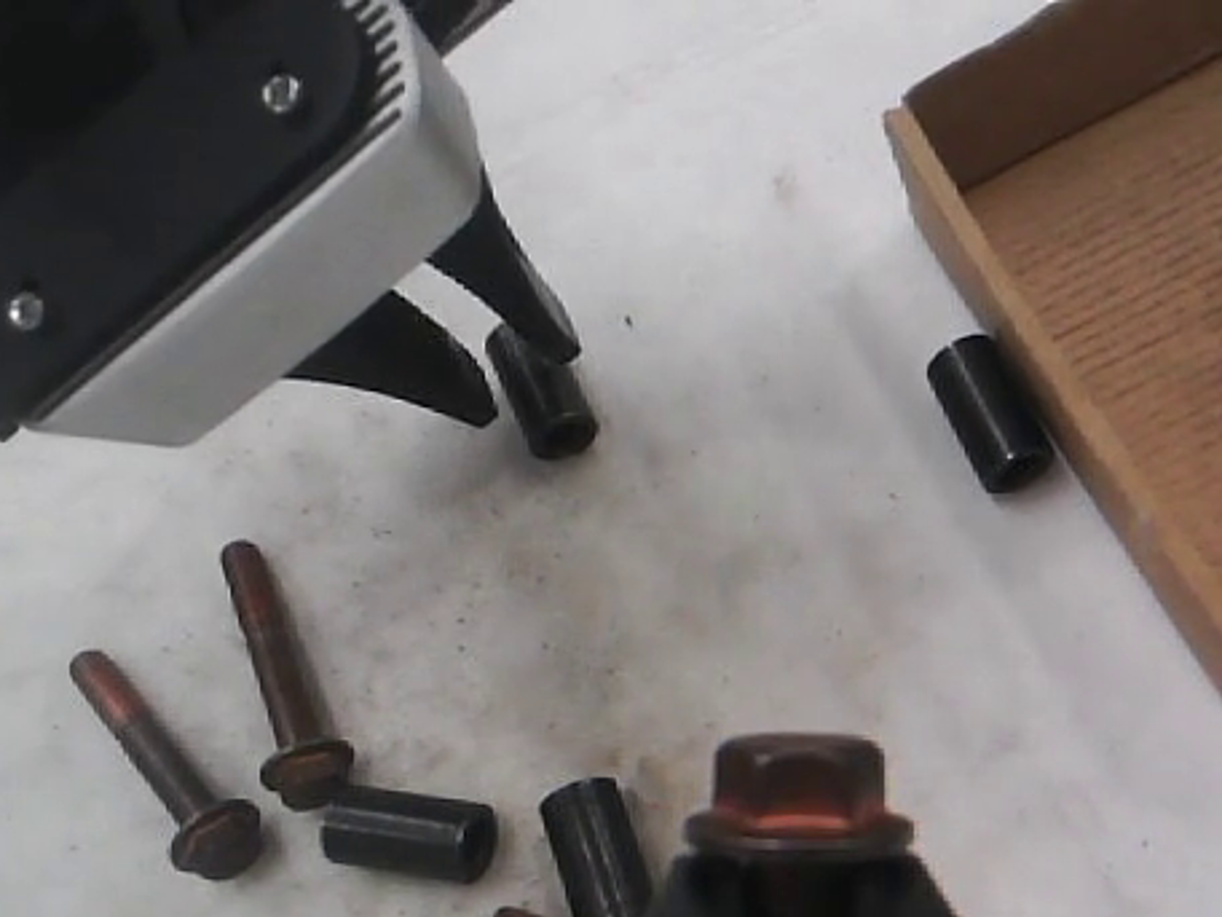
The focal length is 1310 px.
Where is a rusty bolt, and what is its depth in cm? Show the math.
Pixel: (794, 792)
Opposite edges: (799, 847), (801, 734)
Size in pixels = √((801 - 799)² + (847 - 734)²) = 113 px
Physical size ≈ 1.0 cm
Depth = focal length × physical size / size in pixels = 1310 × 1.0 / 113 = 11.6 cm
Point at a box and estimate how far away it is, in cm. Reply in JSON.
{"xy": [1086, 162], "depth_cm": 33.5}
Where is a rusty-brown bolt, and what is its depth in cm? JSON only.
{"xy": [306, 770], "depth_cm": 29.8}
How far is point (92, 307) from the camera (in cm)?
16.7
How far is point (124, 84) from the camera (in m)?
0.176
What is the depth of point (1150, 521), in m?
0.258
